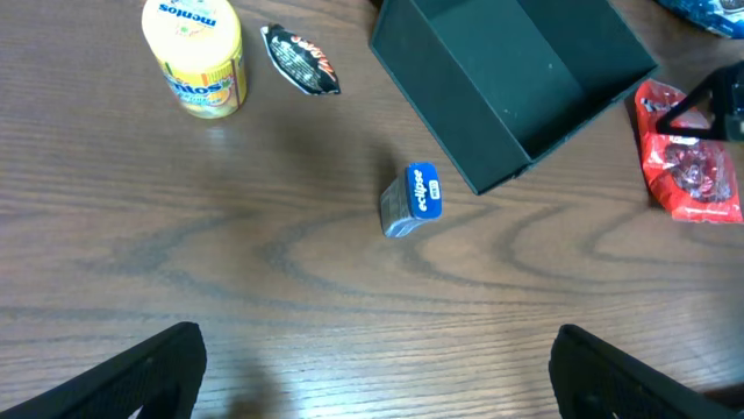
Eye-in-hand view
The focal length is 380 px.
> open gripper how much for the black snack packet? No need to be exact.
Approximately 4 centimetres.
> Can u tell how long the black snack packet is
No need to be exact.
I make the black snack packet about 8 centimetres.
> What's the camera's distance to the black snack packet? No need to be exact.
It's about 32 centimetres away.
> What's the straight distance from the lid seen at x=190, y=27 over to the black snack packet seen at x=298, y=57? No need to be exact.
Roughly 11 centimetres.
